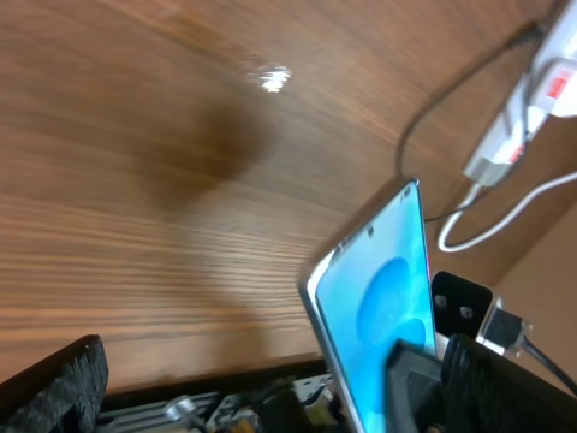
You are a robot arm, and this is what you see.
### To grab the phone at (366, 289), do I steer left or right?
Right

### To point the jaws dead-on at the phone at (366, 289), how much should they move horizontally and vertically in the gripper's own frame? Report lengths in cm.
3.6 centimeters right / 2.1 centimeters down

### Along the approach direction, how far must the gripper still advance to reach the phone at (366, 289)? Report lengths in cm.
5.5 centimeters

